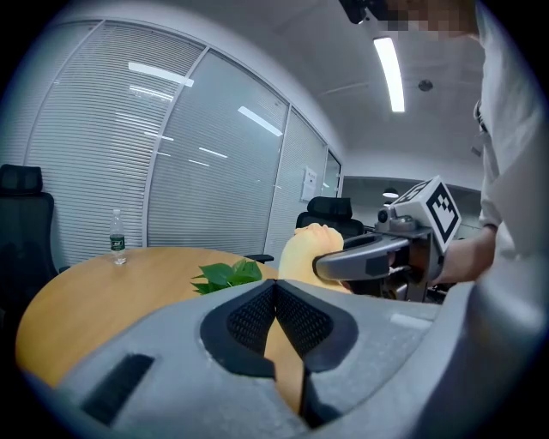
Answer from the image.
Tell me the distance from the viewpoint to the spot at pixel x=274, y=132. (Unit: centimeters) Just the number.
124.4
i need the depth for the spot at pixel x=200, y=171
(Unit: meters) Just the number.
0.840
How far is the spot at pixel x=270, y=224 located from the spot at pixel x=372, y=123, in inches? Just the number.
126.9
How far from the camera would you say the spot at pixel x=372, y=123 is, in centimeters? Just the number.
214.6
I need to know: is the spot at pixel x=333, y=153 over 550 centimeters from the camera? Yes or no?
No.
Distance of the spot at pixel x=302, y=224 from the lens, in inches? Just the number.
40.4
